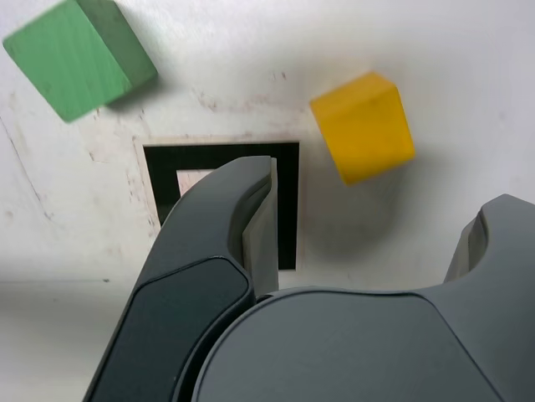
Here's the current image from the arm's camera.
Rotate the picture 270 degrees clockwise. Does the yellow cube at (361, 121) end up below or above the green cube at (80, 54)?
above

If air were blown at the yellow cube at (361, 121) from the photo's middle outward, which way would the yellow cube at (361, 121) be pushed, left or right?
right

